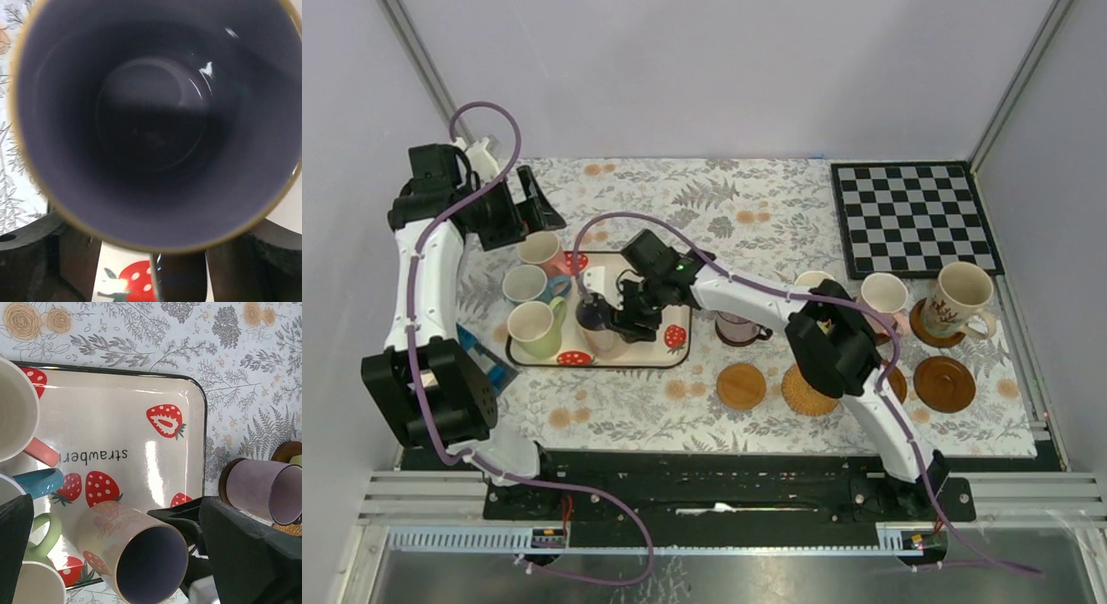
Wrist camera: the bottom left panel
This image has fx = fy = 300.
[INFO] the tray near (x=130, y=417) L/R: right
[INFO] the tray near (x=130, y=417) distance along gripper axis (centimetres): 22
